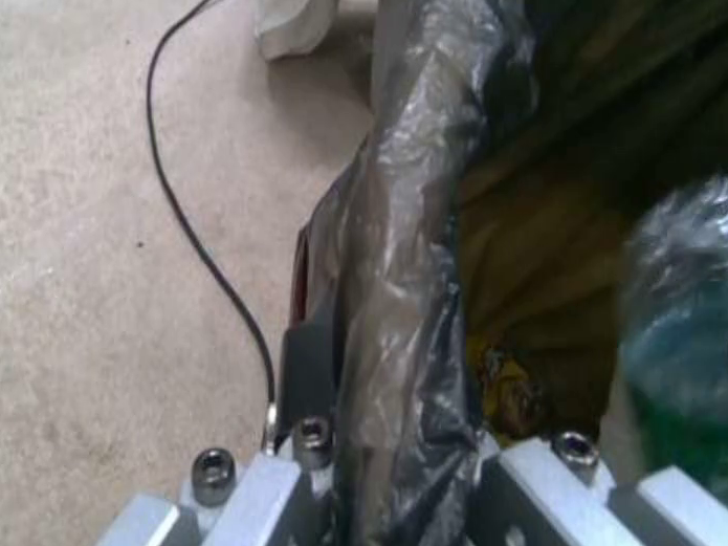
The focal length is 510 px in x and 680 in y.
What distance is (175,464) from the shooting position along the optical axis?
1.291ft

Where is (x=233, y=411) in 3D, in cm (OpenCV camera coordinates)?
(-11.3, 8.9, 42.7)

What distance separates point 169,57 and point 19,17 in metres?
0.219

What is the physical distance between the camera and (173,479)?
0.387 m

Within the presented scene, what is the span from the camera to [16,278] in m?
0.455

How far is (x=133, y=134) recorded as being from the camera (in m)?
0.582

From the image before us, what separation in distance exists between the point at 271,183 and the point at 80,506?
0.322m

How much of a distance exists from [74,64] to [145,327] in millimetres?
345

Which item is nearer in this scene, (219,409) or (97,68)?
(219,409)

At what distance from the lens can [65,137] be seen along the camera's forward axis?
22.01 inches

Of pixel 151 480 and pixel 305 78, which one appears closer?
pixel 151 480

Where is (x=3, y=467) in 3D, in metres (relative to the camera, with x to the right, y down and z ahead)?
(-0.281, 0.114, 0.366)

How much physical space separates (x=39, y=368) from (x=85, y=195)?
166 millimetres

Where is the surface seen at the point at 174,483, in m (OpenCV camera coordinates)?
(-0.150, 0.125, 0.386)

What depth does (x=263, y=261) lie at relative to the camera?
1.702 ft

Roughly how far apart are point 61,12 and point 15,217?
31.4 cm

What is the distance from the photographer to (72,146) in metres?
0.556

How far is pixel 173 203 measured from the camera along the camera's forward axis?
21.14 inches

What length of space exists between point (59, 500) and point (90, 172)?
11.34 inches

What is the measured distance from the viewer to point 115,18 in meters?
0.698

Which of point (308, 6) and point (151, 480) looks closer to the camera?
point (151, 480)
